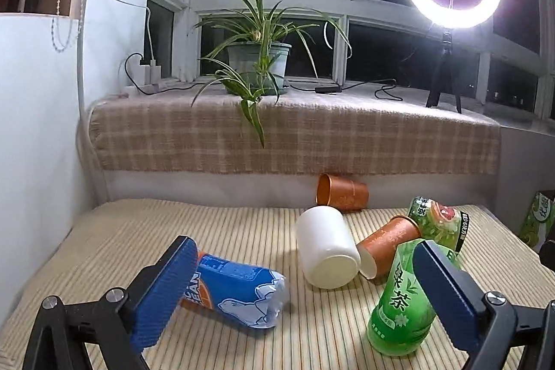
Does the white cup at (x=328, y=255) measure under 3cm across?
Nope
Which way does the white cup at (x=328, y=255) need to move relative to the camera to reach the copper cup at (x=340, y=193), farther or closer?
Farther
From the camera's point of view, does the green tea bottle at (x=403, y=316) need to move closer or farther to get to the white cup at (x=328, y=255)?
Farther
